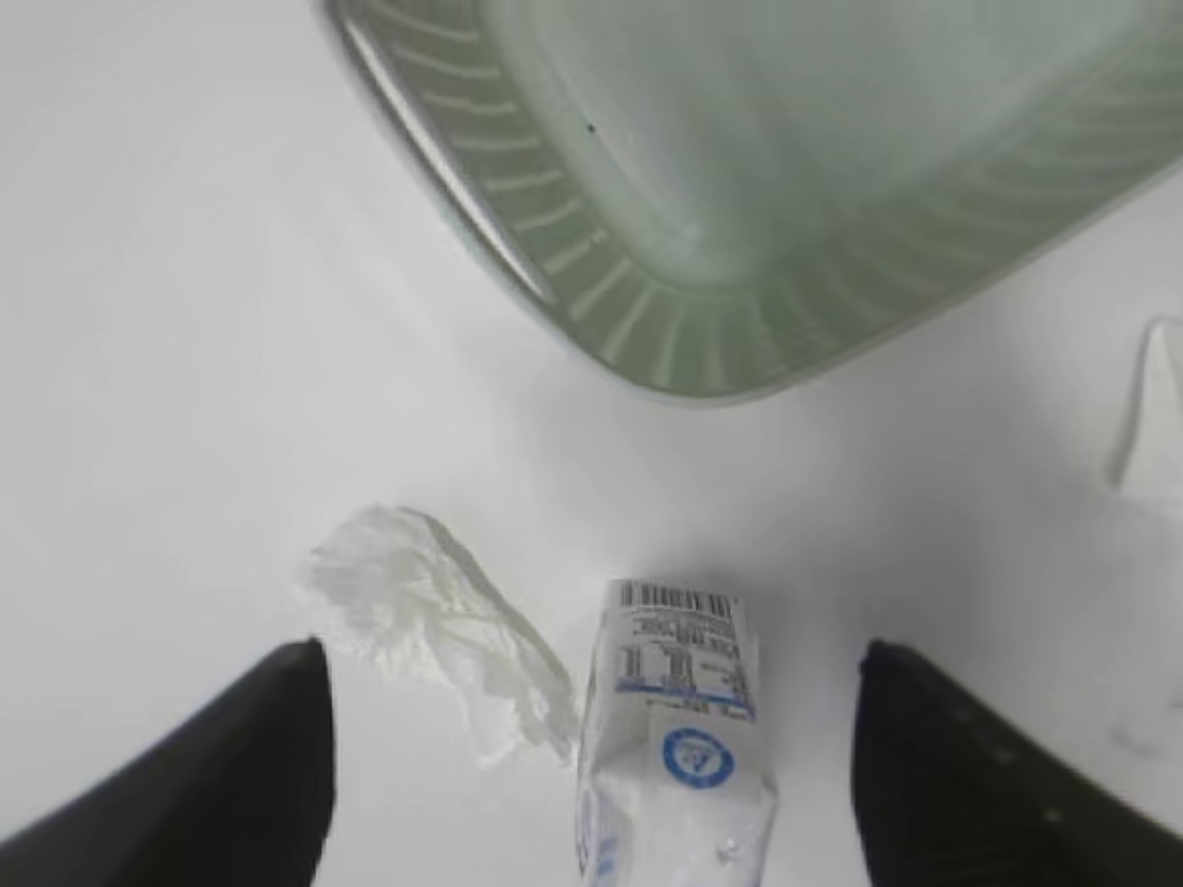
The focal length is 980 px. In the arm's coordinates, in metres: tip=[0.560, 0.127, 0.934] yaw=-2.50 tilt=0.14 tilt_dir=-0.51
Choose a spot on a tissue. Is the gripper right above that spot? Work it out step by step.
Tissue: pixel (409, 602)
Spot straight below the gripper: (618, 434)
Error right in the image ≈ -0.057 m
Error up in the image ≈ -0.045 m
Image right, in the arm's axes = (cos(yaw), sin(yaw)) = (cos(-2.50), sin(-2.50)) = (-0.801, -0.598)
Image up, in the arm's axes = (-sin(yaw), cos(yaw)) = (0.598, -0.801)
Move = error right × image right + error up × image up = -0.057 × (-0.801, -0.598) + (-0.045) × (0.598, -0.801) = (0.019, 0.070) m
New position = tip + move = (0.560, 0.127) + (0.019, 0.070) = (0.579, 0.197) m
Distance to move = √(0.019² + 0.070²) = 0.073 m
Lined up (within 0.02 m)? 0.073 ≥ 0.02, so no
